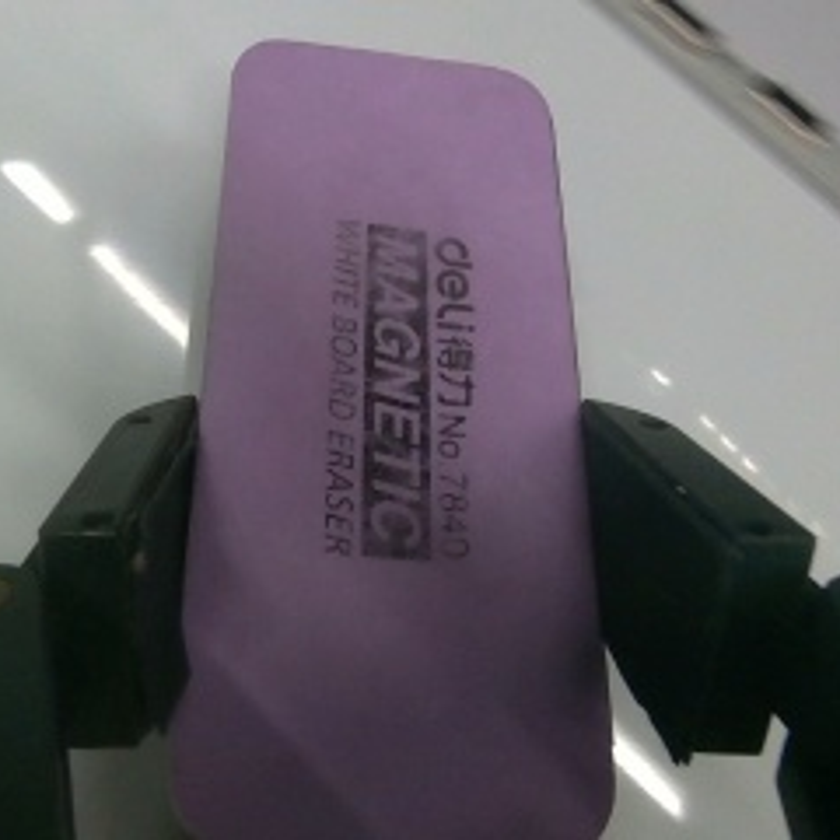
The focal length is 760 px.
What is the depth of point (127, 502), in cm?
6.9
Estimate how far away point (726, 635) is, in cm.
6.6
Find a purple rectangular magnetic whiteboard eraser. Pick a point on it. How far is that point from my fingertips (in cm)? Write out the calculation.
Where the fingertips would meet: at (370, 464), depth ≈ 11.2 cm
Purple rectangular magnetic whiteboard eraser: at (390, 715), depth ≈ 7.6 cm
Forward = object depth - fingertip depth = 7.6 - 11.2 = -3.6 cm
Right of the fingertips ≈ -0.1 cm
Down from the fingertips ≈ 2.3 cm
Straight-line distance = √(forward² + right² + down²) = √((-3.6)² + (-0.1)² + 2.3²) = 4.3 cm
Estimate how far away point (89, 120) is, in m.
0.13
